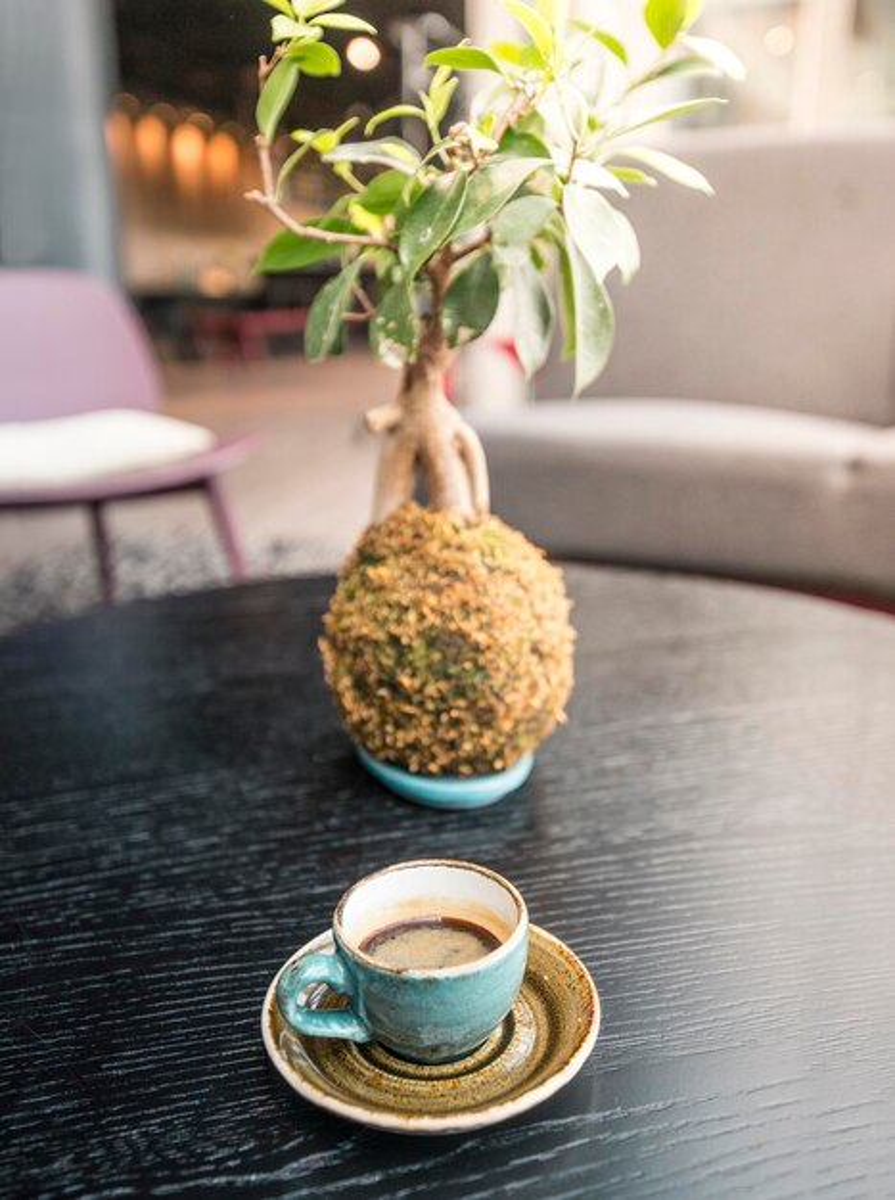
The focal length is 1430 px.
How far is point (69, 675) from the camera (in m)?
0.831
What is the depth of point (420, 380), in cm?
66.5
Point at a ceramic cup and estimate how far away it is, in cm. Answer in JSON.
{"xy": [411, 992], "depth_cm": 47.7}
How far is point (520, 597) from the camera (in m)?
0.646
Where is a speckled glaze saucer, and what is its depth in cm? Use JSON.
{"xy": [449, 1087], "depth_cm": 49.2}
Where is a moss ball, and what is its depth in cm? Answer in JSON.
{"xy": [449, 643], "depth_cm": 63.4}
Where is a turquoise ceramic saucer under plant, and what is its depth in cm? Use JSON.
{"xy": [449, 784], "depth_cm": 66.0}
